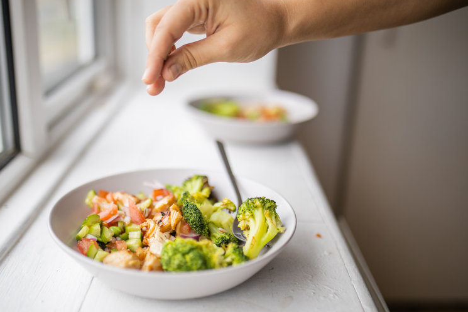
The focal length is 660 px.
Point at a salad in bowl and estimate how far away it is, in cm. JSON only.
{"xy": [167, 232], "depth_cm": 61.5}
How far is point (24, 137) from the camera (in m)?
0.86
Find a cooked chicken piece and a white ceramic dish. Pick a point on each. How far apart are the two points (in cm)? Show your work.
Cooked chicken piece: at (123, 260), depth ≈ 55.9 cm
White ceramic dish: at (159, 280), depth ≈ 52.1 cm
Gap in the image plane ≈ 3.5 cm
Depth gap = 55.9 - 52.1 = 3.8 cm
Total distance = √(gap in the image plane² + depth gap²) = √(3.5² + 3.8²) = 5.2 cm
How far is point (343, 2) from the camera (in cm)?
70.1
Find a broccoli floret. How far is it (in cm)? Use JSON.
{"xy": [191, 255], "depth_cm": 54.1}
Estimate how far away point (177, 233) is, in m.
0.62
